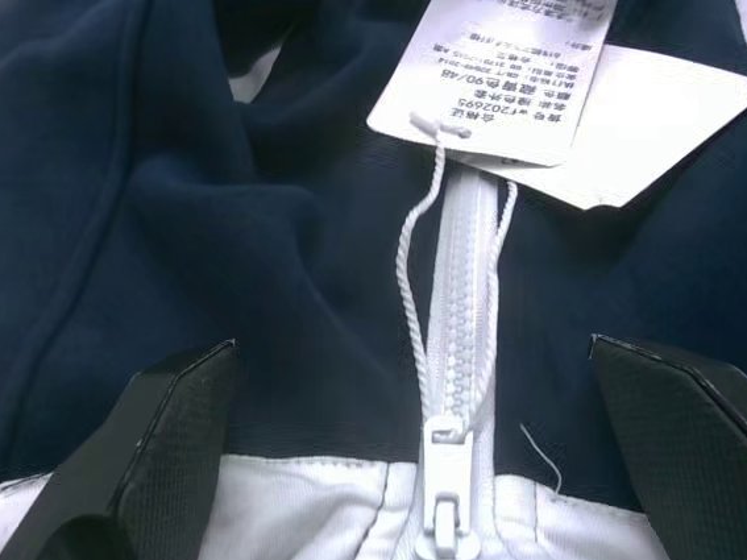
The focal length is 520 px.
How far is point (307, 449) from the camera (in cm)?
9.7
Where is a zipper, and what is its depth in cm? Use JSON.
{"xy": [461, 330], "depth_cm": 10.6}
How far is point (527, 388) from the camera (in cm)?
10.3
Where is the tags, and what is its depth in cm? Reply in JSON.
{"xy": [514, 79], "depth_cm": 13.0}
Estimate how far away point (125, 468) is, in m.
0.061
